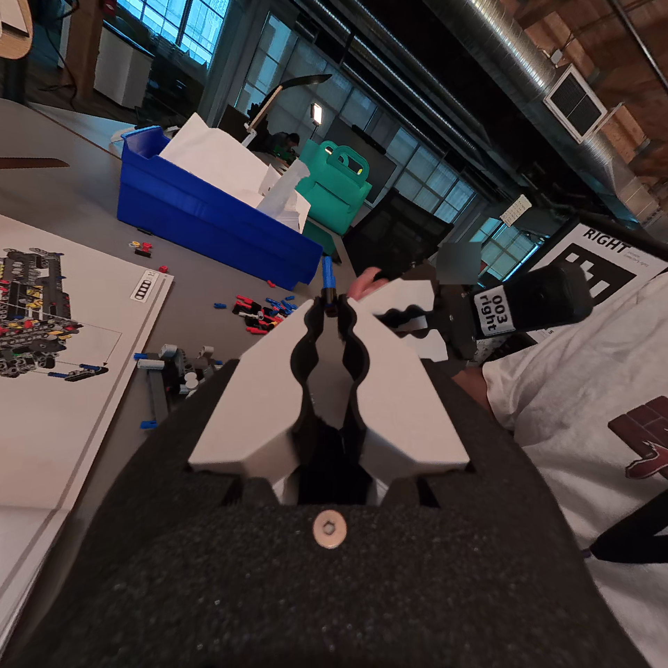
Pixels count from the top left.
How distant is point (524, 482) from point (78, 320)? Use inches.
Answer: 11.7 inches
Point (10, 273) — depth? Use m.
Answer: 0.223 meters
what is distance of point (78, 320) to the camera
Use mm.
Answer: 224 millimeters
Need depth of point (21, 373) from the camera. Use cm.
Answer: 17.2 centimeters
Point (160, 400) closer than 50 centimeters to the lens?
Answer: yes
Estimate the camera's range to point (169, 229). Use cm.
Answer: 39.6 centimeters
